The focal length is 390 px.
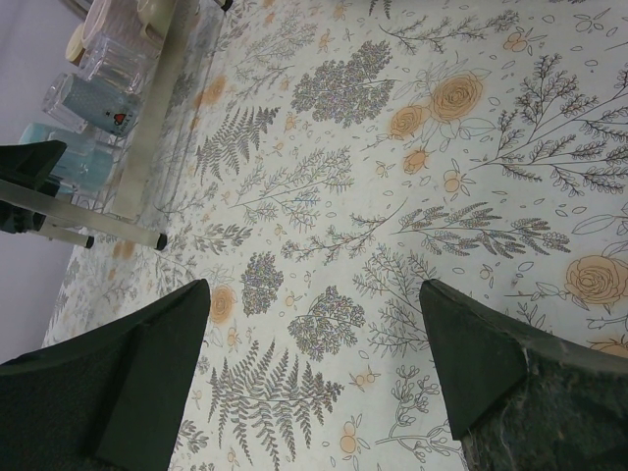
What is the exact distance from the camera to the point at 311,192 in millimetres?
356

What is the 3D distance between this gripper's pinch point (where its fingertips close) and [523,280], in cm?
14.2

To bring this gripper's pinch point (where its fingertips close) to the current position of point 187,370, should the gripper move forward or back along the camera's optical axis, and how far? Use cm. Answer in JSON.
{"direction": "back", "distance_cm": 2.4}

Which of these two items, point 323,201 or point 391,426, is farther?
point 323,201

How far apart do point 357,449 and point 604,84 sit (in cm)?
27.5

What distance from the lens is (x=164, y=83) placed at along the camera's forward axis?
0.50m

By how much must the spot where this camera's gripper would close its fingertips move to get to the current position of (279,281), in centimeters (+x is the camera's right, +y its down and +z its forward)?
(-3.4, 1.9, 20.2)

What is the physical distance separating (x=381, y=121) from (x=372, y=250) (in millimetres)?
114

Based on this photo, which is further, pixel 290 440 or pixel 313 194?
pixel 313 194

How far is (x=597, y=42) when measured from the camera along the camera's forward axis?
0.764 ft

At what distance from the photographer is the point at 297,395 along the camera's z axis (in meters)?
0.30

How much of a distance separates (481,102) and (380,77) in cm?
10.4

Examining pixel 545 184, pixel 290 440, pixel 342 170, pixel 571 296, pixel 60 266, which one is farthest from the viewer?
pixel 60 266

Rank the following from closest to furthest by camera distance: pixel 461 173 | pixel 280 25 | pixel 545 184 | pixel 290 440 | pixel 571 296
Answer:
pixel 571 296 < pixel 545 184 < pixel 461 173 < pixel 290 440 < pixel 280 25

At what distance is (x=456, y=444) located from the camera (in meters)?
0.22

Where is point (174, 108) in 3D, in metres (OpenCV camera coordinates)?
(-0.229, -0.210, 0.610)

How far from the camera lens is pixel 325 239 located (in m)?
0.33

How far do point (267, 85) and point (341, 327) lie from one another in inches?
12.06

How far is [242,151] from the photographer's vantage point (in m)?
0.45

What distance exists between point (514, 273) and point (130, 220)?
1.423 ft

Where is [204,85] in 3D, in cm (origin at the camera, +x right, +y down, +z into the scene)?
(-16.7, -22.8, 56.5)

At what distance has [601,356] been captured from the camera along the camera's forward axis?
0.08 meters

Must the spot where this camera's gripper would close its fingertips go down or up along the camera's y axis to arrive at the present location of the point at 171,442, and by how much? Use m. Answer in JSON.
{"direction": "down", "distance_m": 0.041}

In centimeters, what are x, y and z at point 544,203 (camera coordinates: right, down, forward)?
(13.5, -2.2, 22.7)

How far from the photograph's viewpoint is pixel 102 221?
0.45 metres

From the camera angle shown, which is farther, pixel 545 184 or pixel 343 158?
pixel 343 158

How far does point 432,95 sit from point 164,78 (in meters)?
0.37
